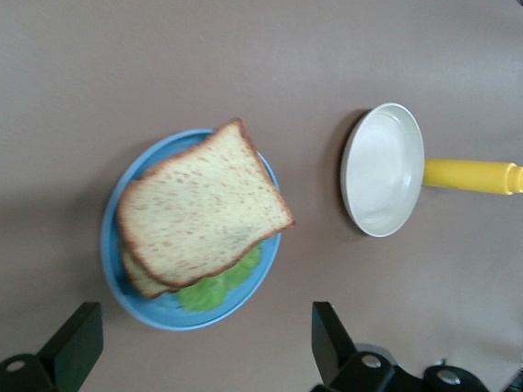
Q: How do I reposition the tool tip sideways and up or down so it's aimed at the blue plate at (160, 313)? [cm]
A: 6 cm to the left; 9 cm down
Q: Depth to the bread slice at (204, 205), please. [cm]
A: 33 cm
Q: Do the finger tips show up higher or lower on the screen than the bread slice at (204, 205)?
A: lower
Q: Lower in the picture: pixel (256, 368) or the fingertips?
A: pixel (256, 368)
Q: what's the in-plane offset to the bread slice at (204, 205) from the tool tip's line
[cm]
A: 1 cm to the left; 2 cm up
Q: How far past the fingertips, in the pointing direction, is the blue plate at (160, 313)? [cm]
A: 18 cm
